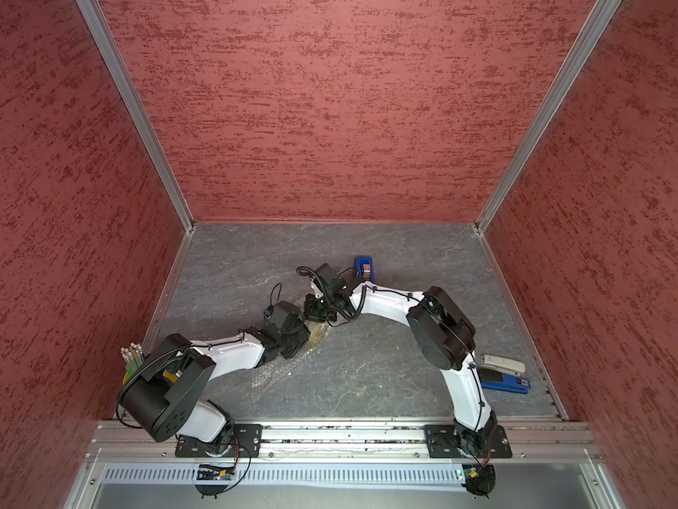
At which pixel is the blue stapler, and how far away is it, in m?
(509, 383), 0.819 m
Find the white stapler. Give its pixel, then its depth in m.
(511, 366), 0.843 m
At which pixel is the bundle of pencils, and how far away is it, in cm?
(133, 355), 71.8 cm
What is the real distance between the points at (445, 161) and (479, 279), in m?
0.42
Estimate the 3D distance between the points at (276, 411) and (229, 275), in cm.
47.7
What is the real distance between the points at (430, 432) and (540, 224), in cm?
69.7
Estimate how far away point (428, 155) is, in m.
1.02
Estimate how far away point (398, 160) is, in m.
1.04
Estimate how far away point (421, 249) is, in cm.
116.0
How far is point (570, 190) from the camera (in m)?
0.83
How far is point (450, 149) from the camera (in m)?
1.01
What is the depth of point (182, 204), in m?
1.17
